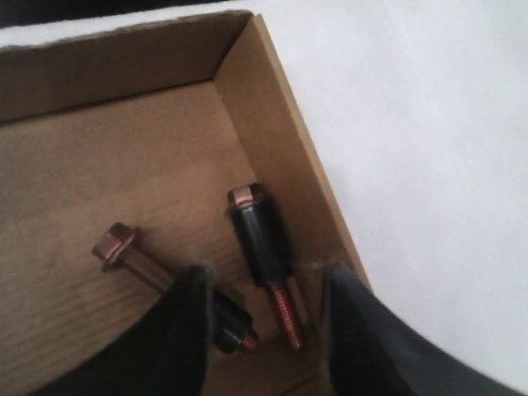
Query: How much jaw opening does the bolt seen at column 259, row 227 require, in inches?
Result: 0.7 inches
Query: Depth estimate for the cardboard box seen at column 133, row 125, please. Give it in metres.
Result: 0.190 metres
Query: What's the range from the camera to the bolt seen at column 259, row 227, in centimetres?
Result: 17.7 centimetres
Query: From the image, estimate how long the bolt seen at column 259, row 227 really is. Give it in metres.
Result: 0.073 metres
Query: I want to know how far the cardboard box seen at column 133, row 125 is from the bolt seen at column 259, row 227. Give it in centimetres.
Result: 7.6 centimetres
